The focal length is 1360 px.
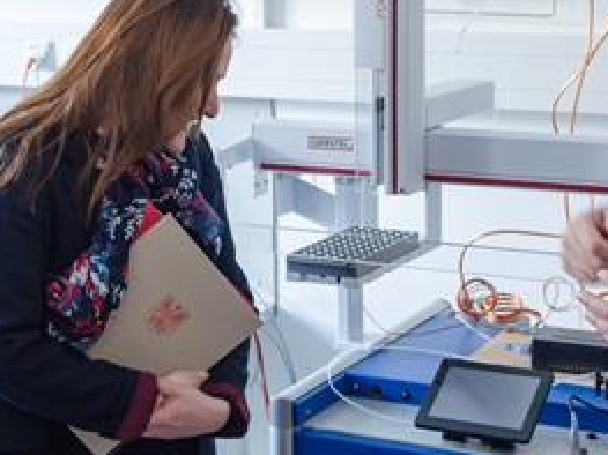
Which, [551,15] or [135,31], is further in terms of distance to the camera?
[551,15]

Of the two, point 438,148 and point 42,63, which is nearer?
point 438,148

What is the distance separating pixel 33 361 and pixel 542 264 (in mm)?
1542

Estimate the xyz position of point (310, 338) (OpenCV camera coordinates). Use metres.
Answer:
(0.02, 0.27, 3.39)

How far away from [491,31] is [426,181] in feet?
3.15

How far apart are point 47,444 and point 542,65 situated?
1.56 metres

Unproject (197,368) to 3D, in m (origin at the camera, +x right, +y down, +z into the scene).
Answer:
(-0.15, 0.20, 1.94)

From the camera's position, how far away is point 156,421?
182cm

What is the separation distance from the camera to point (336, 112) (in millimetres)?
3224

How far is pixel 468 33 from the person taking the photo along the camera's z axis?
303cm

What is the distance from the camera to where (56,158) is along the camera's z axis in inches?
69.7

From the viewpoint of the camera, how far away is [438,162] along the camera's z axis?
2.15 metres

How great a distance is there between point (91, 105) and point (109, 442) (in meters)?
0.45

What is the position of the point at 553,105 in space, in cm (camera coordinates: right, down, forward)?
(54, -27, 298)

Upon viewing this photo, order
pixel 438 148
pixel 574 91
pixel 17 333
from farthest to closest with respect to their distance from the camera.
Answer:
pixel 574 91, pixel 438 148, pixel 17 333

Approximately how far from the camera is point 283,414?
85.5 inches

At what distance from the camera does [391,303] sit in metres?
3.25

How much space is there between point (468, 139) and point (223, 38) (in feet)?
1.61

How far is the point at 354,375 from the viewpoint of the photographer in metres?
2.28

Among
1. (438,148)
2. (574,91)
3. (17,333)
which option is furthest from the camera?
(574,91)

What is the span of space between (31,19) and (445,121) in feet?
5.24

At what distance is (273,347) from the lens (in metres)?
3.44

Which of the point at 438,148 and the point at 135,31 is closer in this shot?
the point at 135,31
